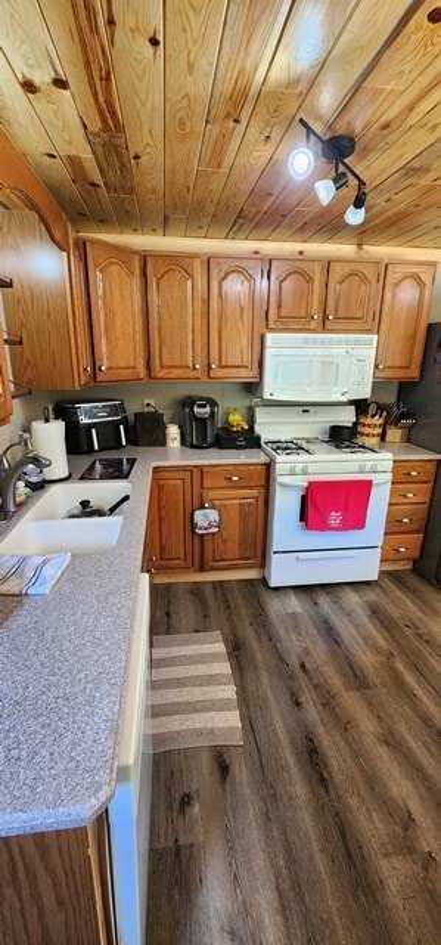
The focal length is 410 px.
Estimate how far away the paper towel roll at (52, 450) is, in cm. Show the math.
Endpoints: (43, 420), (50, 482)
Real span ≈ 30.3 cm
Apparent span = √((50 − 43)² + (482 − 420)²) = 62 px
Depth = focal length × real span / apparent span = 410 × 30.3 / 62 = 200.4 cm
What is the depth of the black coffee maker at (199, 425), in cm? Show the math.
Endpoints: (199, 396), (199, 449)
Real span ≈ 36.0 cm
Apparent span = 449 − 396 = 53 px
Depth = focal length × real span / apparent span = 410 × 36.0 / 53 = 278.5 cm
